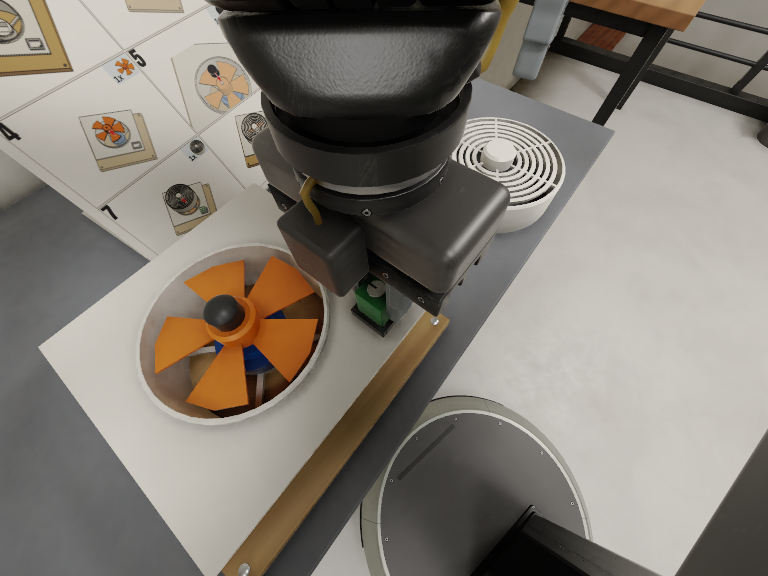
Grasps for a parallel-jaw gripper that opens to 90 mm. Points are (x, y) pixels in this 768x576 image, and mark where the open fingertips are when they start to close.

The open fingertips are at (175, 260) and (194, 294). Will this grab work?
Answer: Yes

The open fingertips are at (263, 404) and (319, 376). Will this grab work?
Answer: No

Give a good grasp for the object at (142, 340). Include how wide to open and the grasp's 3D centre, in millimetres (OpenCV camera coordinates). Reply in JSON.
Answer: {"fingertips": [[147, 417], [177, 385]], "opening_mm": 28, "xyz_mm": [-167, 86, 231]}

